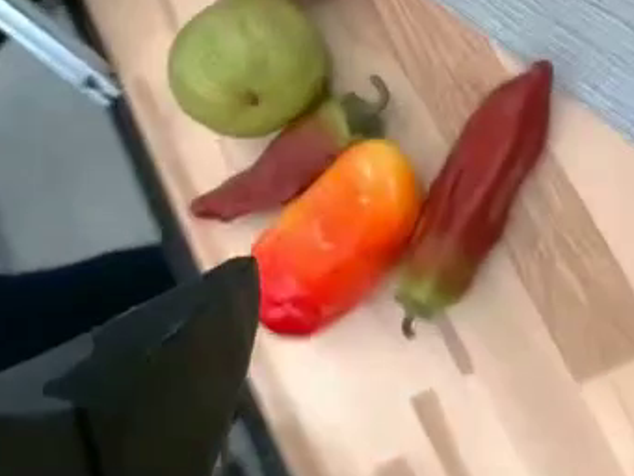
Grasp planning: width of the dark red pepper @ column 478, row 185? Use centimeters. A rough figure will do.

roughly 4 centimeters

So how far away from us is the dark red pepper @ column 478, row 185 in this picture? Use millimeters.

Around 277 millimeters.

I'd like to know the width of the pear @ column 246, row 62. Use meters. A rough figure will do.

The pear @ column 246, row 62: about 0.08 meters.

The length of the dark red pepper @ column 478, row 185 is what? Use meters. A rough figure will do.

Around 0.15 meters long.

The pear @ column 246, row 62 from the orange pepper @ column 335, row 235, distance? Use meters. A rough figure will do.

Roughly 0.10 meters in a straight line.

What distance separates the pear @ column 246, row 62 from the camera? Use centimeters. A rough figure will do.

Looks like 31 centimeters.

